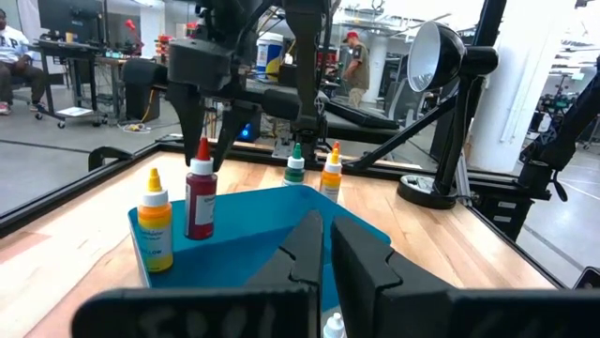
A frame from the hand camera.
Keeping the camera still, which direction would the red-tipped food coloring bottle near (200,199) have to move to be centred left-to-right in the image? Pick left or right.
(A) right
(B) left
(A) right

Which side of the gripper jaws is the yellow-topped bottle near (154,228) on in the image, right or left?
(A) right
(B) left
(B) left

